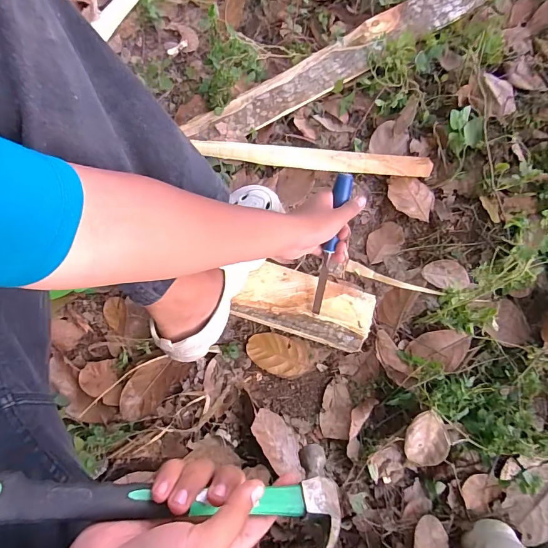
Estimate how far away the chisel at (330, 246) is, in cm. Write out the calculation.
Edge pixels: (346, 173), (312, 311)
True size ~ 20.5 cm
Apparent size = sqrt((346 - 312)**2 + (311 - 173)**2) = 142 px
Focal length ~ 360 px
Distance from the camera = focal length * true size / apparent size = 360 * 20.5 / 142 = 52.0 cm
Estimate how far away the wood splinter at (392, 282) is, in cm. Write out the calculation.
Edge pixels: (348, 261), (442, 295)
True size ~ 17.0 cm
Apparent size = sqrt((442 - 348)**2 + (295 - 261)**2) = 100 px
Distance from the camera = focal length * true size / apparent size = 360 * 17.0 / 100 = 61.2 cm
